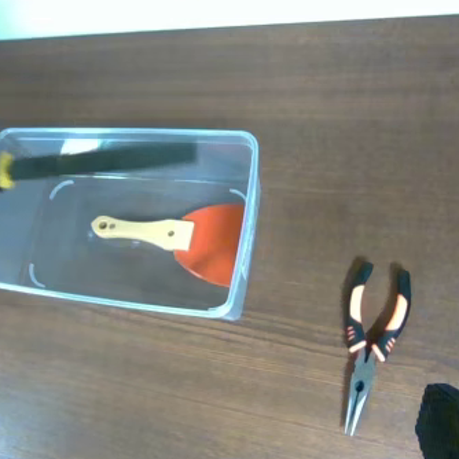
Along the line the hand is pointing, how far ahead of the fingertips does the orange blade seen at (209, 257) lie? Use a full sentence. The remaining forward travel before the fingers are even with the orange blade seen at (209, 257) is 37.5 centimeters.
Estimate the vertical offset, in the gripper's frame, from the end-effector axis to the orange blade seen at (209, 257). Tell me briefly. It's 15.1 centimeters down in the gripper's frame.
